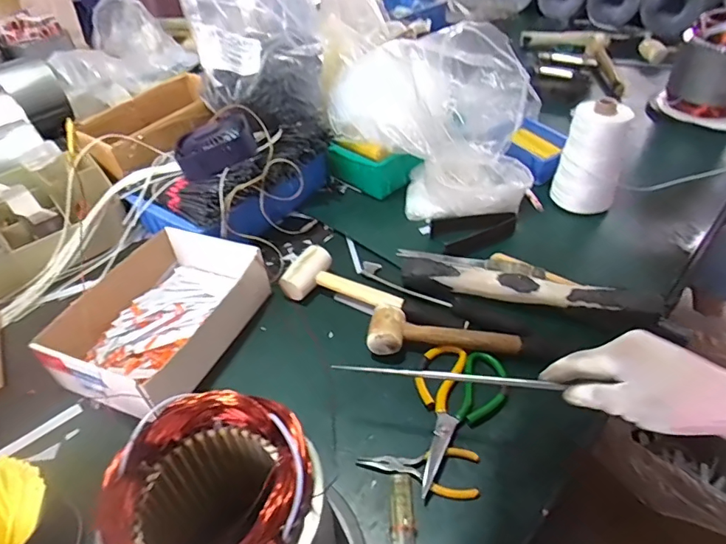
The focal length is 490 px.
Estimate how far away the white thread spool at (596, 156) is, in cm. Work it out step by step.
Edges: (611, 98), (576, 213)
True size ≈ 19.1 cm
Apparent size = √((611 - 576)² + (213 - 98)²) = 120 px
Depth = focal length × true size / apparent size = 490 × 19.1 / 120 = 78.0 cm
